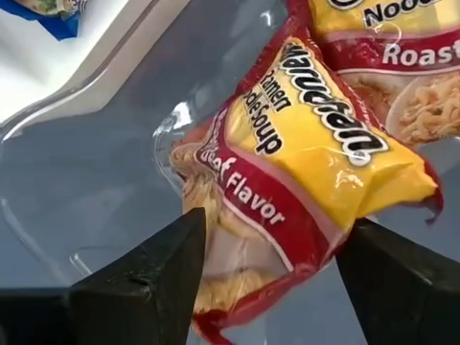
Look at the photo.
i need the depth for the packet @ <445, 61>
13.4 centimetres.
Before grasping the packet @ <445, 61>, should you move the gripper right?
Yes.
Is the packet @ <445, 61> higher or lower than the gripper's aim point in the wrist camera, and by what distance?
Up 5.2 centimetres.
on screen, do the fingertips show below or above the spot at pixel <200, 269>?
Above.
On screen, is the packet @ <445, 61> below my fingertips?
No.
